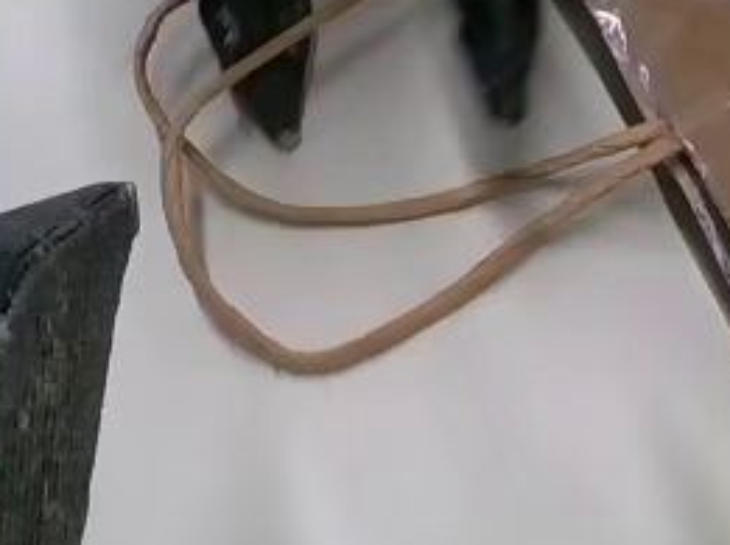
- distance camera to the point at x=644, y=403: 8 inches
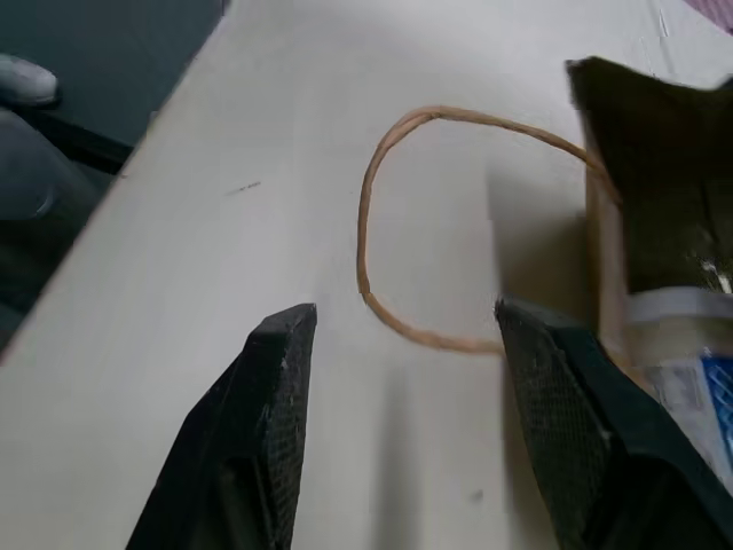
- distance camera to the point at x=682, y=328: 7 inches
